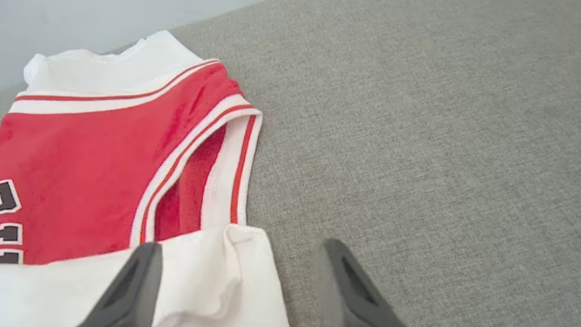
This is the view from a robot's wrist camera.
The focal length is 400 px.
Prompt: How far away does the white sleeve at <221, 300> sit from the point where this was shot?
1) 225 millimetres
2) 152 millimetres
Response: 2

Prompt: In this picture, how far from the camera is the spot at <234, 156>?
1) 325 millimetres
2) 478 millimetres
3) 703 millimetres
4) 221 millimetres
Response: 4

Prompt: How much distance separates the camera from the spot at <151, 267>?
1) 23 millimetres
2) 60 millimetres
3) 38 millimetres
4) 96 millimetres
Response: 4

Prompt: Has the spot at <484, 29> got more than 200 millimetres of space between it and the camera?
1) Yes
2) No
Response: 1

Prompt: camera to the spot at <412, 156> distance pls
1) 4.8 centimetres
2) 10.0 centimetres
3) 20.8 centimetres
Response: 3

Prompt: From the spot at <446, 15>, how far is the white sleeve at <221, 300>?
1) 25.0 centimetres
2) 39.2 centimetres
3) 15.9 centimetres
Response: 1

